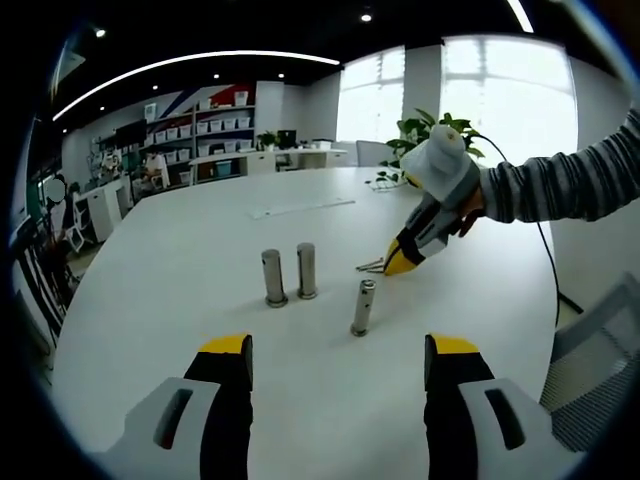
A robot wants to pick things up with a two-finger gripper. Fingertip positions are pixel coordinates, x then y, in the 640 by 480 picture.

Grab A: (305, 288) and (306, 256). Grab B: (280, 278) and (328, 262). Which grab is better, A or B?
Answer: A

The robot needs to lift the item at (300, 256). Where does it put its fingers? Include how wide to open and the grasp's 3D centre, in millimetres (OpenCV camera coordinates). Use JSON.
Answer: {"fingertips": [[288, 271], [324, 271]], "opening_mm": 40, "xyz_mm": [-31, 29, 235]}

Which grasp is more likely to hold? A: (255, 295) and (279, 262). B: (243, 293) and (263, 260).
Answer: A

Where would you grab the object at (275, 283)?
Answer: [[260, 266], [289, 289]]

